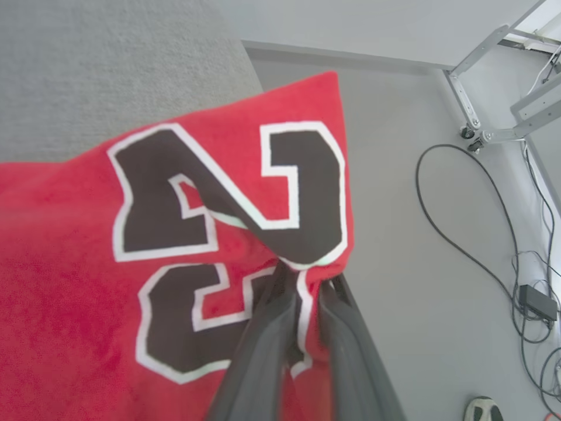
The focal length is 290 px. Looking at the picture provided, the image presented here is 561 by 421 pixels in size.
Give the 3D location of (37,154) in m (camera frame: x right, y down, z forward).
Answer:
(-0.135, -0.031, 0.169)

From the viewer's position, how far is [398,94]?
30.18 inches

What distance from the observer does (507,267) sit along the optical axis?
2.193ft

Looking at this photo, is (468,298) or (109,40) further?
(468,298)

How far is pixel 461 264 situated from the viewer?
634 millimetres

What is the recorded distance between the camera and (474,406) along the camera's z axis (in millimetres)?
520

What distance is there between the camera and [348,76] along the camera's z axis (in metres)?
0.735

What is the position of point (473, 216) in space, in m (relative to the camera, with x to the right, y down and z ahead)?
(0.482, 0.016, 0.690)

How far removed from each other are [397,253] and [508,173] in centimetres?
49.8

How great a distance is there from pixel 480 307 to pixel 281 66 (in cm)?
71.0

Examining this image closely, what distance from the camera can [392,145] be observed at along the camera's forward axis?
69.7cm

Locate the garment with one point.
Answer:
(47,264)

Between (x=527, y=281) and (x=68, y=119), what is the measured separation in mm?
926

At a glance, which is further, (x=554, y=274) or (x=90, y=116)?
(x=554, y=274)

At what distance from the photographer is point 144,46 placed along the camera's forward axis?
228mm

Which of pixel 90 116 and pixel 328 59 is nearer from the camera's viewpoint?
pixel 90 116

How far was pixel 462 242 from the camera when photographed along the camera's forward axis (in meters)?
0.654

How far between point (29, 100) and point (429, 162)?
29.50 inches
